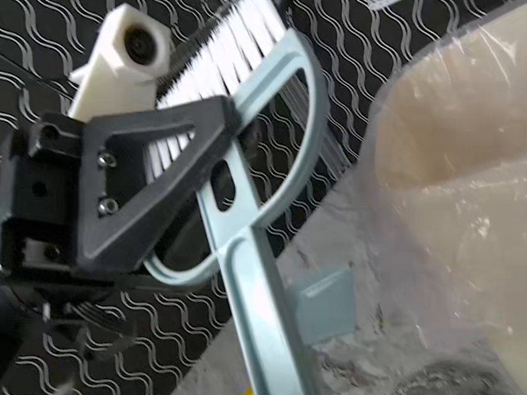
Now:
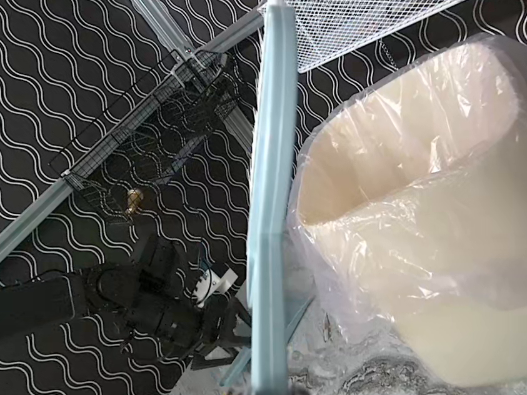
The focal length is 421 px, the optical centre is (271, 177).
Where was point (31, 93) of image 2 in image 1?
[62, 24]
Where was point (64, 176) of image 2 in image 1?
hidden
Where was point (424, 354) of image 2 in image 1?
[518, 370]
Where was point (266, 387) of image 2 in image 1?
moved
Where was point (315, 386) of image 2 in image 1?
[362, 384]
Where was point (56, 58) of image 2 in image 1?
out of view
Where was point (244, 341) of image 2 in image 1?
hidden
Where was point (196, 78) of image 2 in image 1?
hidden
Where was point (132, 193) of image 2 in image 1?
hidden
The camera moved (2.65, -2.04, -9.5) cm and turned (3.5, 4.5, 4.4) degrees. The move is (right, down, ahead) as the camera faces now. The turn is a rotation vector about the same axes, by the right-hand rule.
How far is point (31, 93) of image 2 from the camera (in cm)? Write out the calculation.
Match in image 1: (62, 24)
Lens distortion: small, but non-square pixels can throw off triangulation
Depth by eye ≈ 75.2 cm
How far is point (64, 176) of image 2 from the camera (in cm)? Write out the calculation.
Match in image 1: hidden, so can't triangulate
Depth by eye ≈ 75.0 cm
